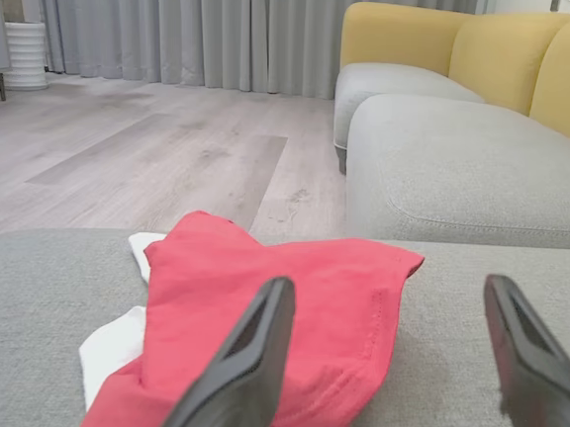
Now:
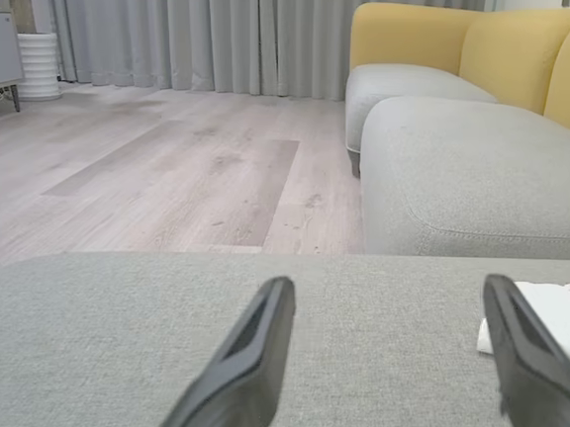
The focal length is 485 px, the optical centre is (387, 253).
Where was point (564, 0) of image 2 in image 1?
[553, 4]
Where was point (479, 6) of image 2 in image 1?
[470, 9]
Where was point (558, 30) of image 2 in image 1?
[545, 33]
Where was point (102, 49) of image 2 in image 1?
[91, 41]
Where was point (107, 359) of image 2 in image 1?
[75, 321]
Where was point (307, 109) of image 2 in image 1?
[296, 106]
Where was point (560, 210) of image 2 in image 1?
[536, 202]
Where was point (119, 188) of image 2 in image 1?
[103, 178]
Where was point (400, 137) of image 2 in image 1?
[384, 132]
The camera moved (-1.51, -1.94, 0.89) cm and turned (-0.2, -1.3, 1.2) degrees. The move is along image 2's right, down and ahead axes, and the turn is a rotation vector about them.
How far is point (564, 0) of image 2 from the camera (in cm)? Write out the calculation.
Same point in image 1: (553, 4)
Lens distortion: small
With the camera's turn undone = (553, 4) rotated by (0.2, 1.3, -1.2) degrees = (560, -4)
Shift in x = 560 - 564 = -4 px, too small to triangulate
Depth ~ 217.6 cm
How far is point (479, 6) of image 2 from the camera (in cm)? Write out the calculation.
Same point in image 1: (470, 9)
Lens distortion: small
With the camera's turn undone = (470, 9) rotated by (0.2, 1.3, -1.2) degrees = (476, 4)
Shift in x = 476 - 479 = -3 px, too small to triangulate
Depth ~ 342.7 cm
